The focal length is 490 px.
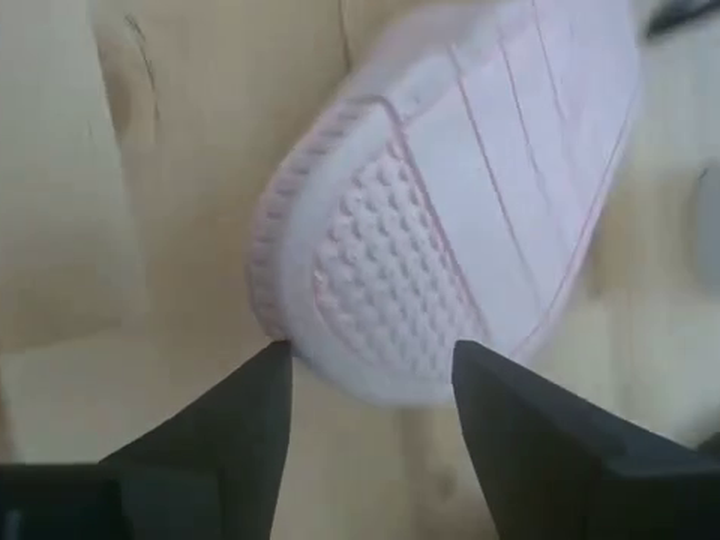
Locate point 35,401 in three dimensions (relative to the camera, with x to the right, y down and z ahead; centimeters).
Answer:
(-9.8, 4.0, 13.9)

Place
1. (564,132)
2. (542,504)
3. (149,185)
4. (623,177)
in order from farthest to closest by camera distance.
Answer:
(623,177), (564,132), (149,185), (542,504)

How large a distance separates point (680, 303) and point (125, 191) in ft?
1.11

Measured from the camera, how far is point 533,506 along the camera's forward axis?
7.5 centimetres

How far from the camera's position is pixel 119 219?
151 mm

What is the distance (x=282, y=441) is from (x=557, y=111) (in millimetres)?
158

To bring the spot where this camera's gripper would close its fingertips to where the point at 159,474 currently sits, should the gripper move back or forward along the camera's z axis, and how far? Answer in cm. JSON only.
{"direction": "back", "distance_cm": 7.0}

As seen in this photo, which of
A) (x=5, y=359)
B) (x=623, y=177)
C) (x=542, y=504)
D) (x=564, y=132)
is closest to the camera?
(x=542, y=504)

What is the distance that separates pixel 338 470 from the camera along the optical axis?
0.19 m

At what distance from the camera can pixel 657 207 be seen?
1.019 ft

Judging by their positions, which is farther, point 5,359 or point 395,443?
point 395,443

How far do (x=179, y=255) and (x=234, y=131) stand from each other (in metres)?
0.05

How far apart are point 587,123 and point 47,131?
0.20 meters

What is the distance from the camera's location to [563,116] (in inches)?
7.41

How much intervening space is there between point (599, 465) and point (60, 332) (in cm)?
14.7

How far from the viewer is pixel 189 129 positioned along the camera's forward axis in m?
0.16

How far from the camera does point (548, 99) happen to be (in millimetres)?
180

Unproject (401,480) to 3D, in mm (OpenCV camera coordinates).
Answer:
(17, 91, 210)

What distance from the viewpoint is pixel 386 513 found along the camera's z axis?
0.678ft

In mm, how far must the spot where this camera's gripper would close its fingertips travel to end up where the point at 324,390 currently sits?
88

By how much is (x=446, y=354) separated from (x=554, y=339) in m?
0.14

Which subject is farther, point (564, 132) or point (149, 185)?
point (564, 132)

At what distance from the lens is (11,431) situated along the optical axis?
0.14m

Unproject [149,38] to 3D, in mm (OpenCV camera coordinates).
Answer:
(-70, -77, 156)

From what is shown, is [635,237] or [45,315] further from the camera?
[635,237]

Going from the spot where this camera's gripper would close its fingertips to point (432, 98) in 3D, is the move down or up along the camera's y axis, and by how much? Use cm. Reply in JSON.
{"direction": "up", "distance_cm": 6.7}

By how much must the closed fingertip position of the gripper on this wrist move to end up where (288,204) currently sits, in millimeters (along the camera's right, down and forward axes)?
(-20, -34, 2)
